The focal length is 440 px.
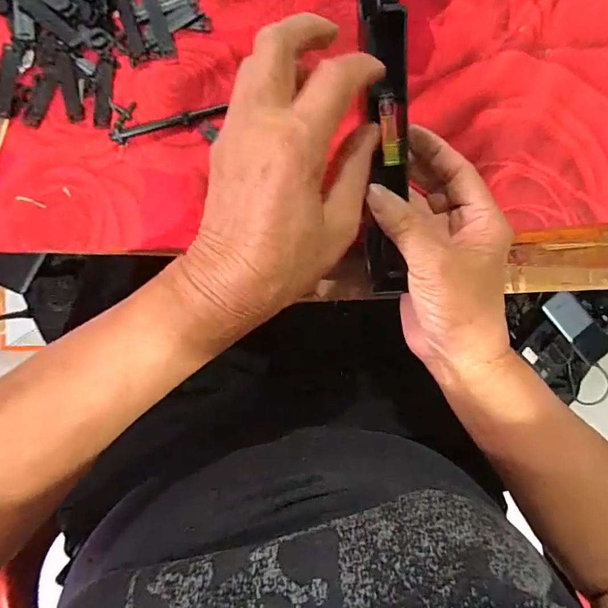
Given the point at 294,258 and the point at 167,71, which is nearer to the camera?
the point at 294,258

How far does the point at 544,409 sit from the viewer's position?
0.838 feet

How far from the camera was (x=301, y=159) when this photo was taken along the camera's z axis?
193 millimetres

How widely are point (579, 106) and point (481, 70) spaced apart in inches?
3.21

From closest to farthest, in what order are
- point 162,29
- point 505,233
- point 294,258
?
point 294,258, point 505,233, point 162,29

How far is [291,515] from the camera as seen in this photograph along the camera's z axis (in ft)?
0.87

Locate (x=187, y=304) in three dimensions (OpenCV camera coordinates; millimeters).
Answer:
(-53, -1, 215)

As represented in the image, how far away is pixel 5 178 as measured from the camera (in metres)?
0.30

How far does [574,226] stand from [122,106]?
13.06 inches

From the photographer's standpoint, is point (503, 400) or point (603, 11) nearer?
point (503, 400)

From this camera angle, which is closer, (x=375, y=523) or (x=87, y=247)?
(x=375, y=523)

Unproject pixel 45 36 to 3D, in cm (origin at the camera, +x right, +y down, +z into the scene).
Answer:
(-16.3, -17.2, 29.4)

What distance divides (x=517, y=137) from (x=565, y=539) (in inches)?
11.03

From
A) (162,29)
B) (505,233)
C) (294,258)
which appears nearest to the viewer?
(294,258)

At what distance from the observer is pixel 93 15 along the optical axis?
293 mm

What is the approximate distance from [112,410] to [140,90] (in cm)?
21.2

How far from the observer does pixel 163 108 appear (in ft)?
1.00

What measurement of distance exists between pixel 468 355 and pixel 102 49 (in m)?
0.30

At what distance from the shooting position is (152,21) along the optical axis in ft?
0.97

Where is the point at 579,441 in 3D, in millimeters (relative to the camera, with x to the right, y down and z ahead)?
(175, 86, 263)

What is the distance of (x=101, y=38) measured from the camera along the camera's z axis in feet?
0.98

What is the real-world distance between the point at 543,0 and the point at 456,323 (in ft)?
0.85

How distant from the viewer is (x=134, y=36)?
11.78 inches
